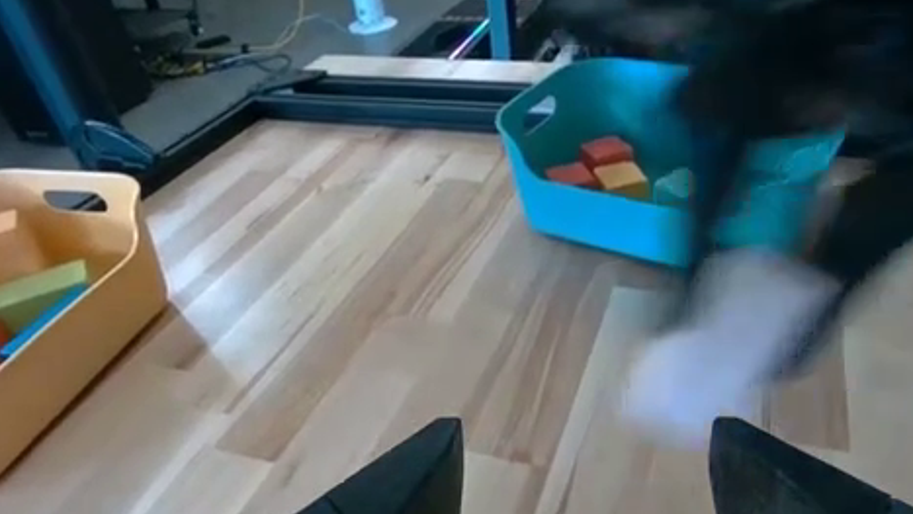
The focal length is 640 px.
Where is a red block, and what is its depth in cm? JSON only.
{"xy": [607, 149], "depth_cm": 46.8}
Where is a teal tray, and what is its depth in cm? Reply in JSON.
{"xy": [607, 90], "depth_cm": 49.2}
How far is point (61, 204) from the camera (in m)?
0.409
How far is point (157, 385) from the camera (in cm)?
36.0
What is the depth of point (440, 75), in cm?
67.2
